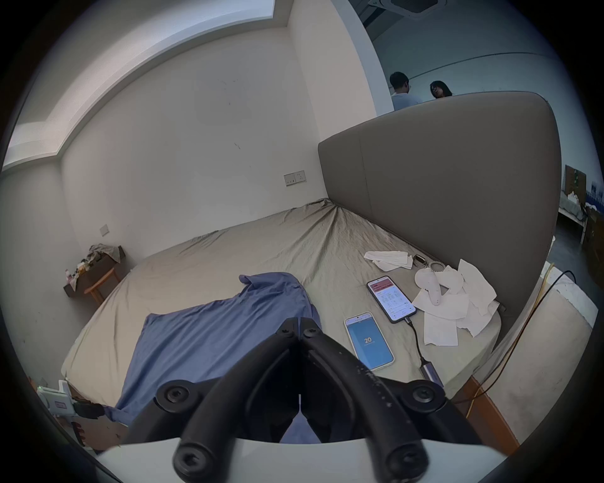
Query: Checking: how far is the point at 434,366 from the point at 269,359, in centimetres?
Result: 37.1 centimetres
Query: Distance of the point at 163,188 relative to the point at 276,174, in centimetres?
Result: 103.4 centimetres
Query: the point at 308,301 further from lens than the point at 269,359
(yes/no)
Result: yes
